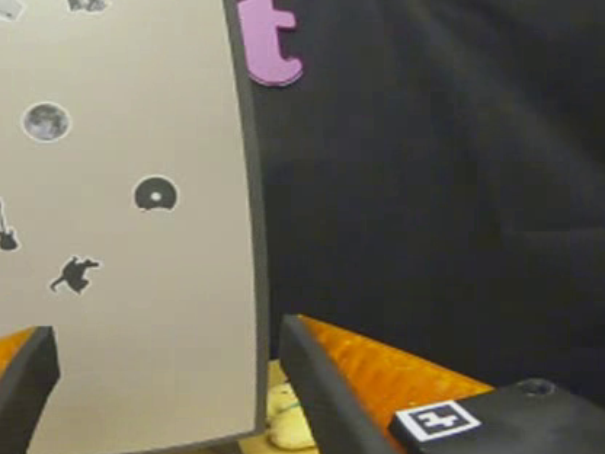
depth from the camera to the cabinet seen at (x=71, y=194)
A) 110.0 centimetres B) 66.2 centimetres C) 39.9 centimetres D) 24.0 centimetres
C

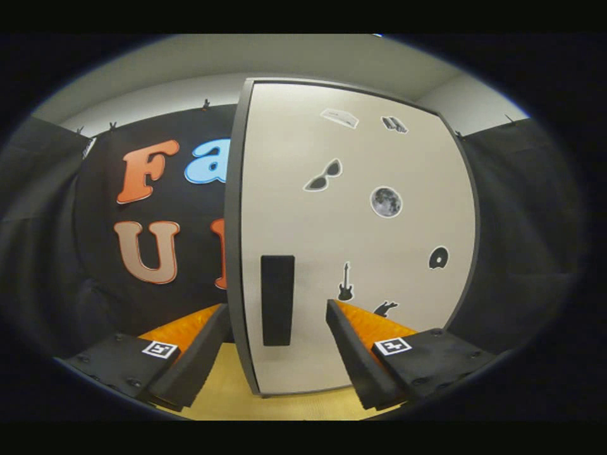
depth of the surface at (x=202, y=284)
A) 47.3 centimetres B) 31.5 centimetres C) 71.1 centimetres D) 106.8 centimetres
C

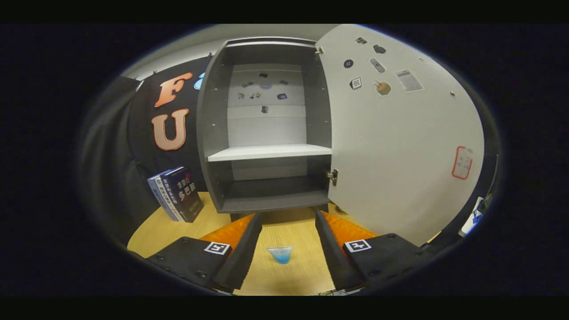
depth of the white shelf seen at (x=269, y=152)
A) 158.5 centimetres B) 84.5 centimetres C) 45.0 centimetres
C

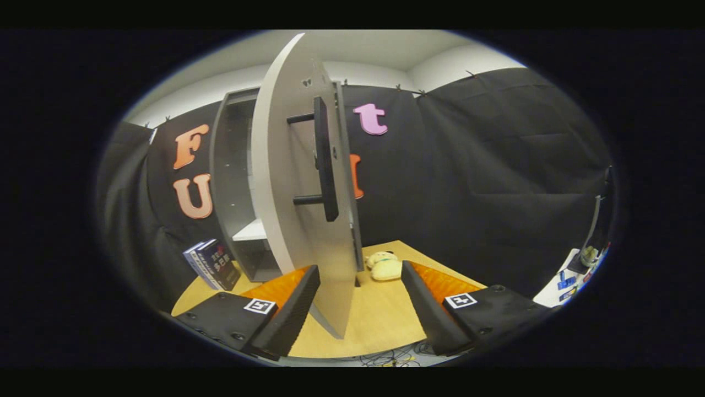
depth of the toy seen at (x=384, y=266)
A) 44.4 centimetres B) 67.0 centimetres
B

